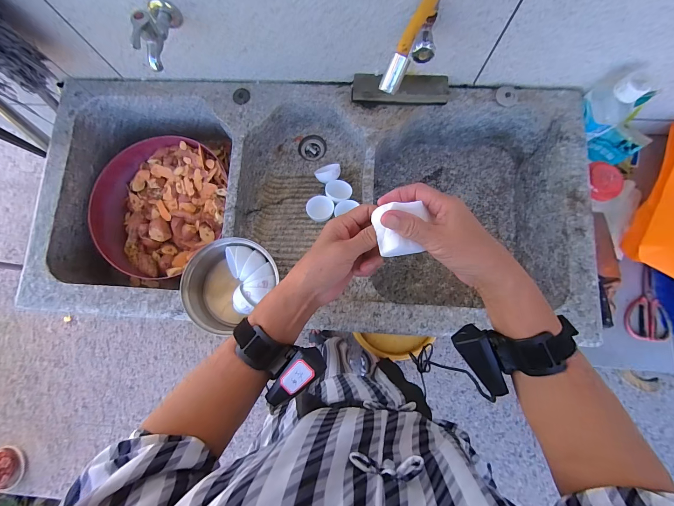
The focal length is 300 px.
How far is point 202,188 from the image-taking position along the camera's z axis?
2.414 feet

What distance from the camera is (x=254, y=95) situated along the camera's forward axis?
0.673 meters

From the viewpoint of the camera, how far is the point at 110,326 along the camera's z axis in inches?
54.19

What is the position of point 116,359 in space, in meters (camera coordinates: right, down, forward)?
(-1.000, 0.481, 1.344)

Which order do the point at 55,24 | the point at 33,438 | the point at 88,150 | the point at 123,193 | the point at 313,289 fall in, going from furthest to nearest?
1. the point at 33,438
2. the point at 123,193
3. the point at 88,150
4. the point at 55,24
5. the point at 313,289

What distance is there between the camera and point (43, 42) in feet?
1.879

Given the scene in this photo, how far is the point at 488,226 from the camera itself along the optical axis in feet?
2.610

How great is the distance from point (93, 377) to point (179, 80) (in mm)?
1376

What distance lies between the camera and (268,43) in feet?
1.905

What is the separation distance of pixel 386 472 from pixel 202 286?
1.509ft

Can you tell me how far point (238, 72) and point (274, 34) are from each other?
13.7 cm

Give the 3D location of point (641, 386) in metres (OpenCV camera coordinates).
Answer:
(0.855, 0.374, 0.850)

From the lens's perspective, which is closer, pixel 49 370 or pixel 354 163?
pixel 354 163

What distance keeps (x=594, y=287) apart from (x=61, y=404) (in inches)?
77.22

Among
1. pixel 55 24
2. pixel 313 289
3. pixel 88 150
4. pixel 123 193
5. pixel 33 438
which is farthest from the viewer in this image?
pixel 33 438

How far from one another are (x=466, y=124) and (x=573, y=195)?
283 millimetres

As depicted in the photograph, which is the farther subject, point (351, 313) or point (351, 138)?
point (351, 138)

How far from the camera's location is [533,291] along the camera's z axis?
10.91 inches

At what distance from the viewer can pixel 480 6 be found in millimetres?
490

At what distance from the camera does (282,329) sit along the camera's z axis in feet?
1.046

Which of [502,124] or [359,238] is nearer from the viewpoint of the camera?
[359,238]

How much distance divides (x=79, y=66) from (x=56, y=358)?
4.507 feet

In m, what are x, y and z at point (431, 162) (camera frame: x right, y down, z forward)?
(0.262, -0.253, 0.835)
